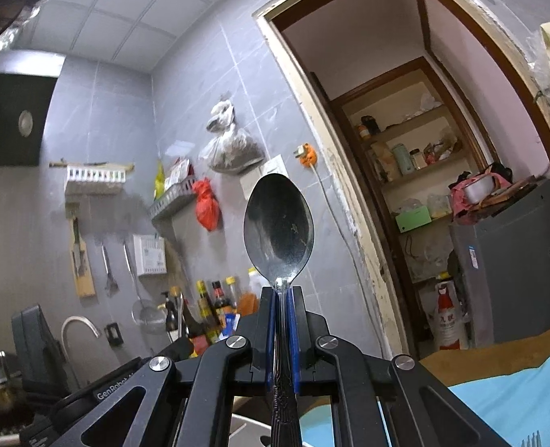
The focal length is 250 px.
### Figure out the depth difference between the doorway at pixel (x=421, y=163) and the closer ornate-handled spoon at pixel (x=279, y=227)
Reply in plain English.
Estimated 148.1cm.

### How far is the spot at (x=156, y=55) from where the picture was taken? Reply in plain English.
112.6cm.

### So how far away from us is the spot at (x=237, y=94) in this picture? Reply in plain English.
The spot at (x=237, y=94) sits about 83.9cm away.

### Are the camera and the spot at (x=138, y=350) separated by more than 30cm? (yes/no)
yes

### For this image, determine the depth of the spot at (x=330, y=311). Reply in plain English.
Estimated at 67.7cm.

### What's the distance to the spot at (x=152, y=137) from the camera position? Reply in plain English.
About 113.6cm from the camera.

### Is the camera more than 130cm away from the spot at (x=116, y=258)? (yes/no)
no

